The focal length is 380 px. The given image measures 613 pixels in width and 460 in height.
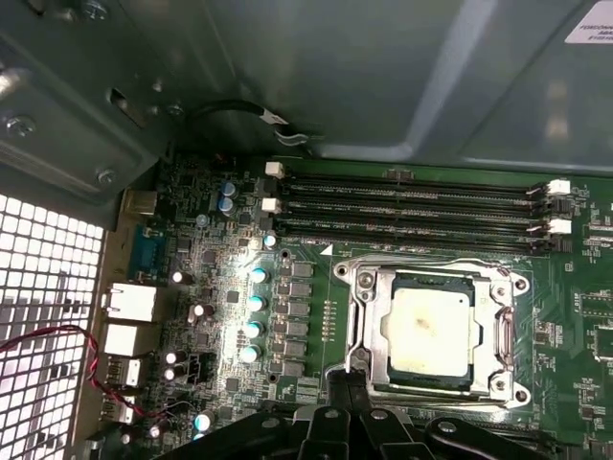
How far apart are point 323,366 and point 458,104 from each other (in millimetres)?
141

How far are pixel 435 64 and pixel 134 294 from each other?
0.542 ft

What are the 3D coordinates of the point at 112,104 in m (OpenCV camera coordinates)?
(-0.070, -0.048, 0.138)

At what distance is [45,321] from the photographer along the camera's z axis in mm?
151

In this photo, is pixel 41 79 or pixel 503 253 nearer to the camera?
pixel 41 79

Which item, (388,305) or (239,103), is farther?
(388,305)

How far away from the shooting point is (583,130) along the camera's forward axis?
16.5cm

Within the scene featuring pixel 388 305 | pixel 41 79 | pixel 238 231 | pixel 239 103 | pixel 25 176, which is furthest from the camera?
pixel 238 231

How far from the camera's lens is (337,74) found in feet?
0.479

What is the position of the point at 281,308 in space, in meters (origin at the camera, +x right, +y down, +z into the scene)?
(-0.013, 0.038, 0.206)

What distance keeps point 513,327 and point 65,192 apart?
0.719 feet

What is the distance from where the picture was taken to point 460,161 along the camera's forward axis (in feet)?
0.687

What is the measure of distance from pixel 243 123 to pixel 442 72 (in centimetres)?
9.6

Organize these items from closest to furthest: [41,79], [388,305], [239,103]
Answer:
[41,79] < [239,103] < [388,305]

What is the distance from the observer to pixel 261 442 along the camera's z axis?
0.094 m

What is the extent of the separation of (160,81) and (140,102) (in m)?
0.012

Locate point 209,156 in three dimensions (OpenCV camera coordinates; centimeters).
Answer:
(-5.7, -4.8, 22.6)

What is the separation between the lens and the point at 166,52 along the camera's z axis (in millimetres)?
140

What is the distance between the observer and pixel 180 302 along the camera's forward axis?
212 mm

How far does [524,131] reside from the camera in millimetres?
171

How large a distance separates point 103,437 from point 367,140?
0.656 ft

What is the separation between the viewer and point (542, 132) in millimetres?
169

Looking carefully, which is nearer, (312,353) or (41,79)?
(41,79)
